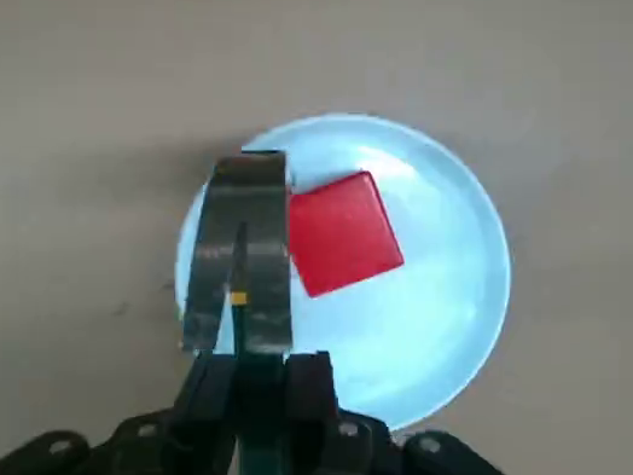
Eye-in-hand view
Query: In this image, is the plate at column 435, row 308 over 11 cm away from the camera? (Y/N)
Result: Y
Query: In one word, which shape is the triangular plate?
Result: Round
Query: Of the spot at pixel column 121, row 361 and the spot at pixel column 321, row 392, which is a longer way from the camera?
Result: The spot at pixel column 121, row 361
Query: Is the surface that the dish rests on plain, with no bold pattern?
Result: Yes, it's plain
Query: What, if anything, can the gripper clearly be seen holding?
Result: Nothing clearly; it's beside the red block
